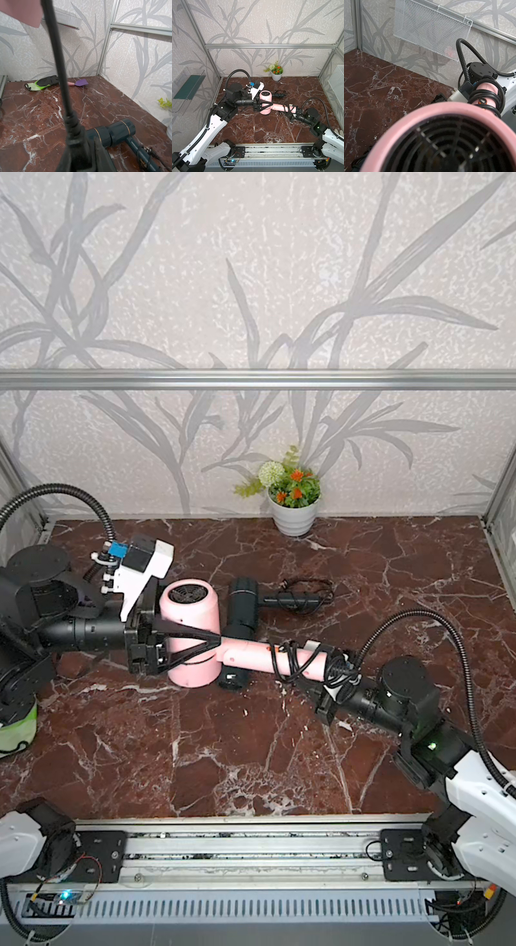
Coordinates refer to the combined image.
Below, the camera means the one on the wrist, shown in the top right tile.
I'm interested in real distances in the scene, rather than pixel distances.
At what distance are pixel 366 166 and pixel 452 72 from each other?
0.767 meters

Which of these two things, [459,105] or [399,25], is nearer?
[459,105]

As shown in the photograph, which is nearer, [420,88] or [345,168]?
[345,168]

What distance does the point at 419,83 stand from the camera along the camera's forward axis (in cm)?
75.6

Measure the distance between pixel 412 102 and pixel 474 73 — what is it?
0.421 m

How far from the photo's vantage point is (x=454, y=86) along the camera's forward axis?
81.3 centimetres

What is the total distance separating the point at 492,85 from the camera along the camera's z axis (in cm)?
19.1

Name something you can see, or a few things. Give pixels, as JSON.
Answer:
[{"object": "black cord", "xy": [479, 92]}]

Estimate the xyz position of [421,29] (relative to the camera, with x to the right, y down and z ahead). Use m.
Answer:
(-0.041, -0.278, 0.684)

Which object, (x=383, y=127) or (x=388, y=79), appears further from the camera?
(x=388, y=79)

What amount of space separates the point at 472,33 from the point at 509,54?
23.1 cm

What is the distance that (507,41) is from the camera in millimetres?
594

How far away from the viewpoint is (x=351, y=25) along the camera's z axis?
796 mm

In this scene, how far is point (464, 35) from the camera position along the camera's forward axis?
0.621 metres

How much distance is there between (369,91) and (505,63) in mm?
694

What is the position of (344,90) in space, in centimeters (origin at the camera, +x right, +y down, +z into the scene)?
(-34.4, 1.5, 62.0)

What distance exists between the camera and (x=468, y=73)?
29.0cm

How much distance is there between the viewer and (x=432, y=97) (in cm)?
69.8
